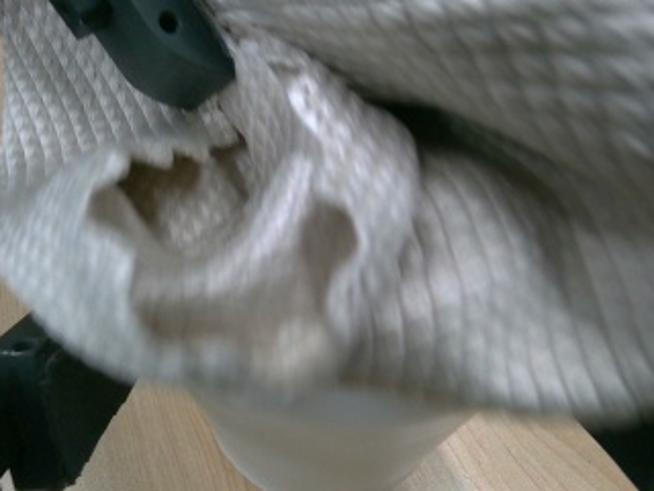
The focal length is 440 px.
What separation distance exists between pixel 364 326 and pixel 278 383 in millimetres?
14

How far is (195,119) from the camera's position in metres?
0.07

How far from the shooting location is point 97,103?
72 mm

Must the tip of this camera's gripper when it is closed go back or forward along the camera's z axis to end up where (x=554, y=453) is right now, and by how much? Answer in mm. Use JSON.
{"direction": "forward", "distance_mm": 56}

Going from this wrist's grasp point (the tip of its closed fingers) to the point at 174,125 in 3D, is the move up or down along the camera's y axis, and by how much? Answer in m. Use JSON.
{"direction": "up", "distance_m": 0.028}

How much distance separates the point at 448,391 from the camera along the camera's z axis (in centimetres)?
6.4

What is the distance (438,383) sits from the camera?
0.06 metres

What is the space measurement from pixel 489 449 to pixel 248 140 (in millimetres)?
154

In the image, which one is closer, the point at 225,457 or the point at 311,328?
the point at 311,328

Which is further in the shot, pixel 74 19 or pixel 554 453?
pixel 554 453

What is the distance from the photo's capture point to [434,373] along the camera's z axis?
6.4 centimetres

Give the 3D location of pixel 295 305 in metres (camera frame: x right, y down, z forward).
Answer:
(-0.005, 0.009, 0.063)

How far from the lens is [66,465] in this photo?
0.07 meters

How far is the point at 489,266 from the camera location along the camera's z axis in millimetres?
66

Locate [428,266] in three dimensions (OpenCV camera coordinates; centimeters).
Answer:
(1.5, 0.3, 6.6)

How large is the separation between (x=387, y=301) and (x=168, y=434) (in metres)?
0.14

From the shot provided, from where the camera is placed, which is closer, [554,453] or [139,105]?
[139,105]

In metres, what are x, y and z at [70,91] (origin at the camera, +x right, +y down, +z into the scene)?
(-0.045, -0.027, 0.074)

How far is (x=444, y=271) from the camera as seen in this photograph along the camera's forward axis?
66 mm

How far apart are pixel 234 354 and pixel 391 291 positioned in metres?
0.02

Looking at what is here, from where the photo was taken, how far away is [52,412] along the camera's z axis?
0.07 metres

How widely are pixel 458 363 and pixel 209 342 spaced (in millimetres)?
35

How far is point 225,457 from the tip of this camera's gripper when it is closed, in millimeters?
94

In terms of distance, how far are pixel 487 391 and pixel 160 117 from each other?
2.53 inches

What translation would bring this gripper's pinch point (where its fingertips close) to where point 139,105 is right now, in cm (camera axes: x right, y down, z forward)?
(-3.1, -3.1, -4.3)
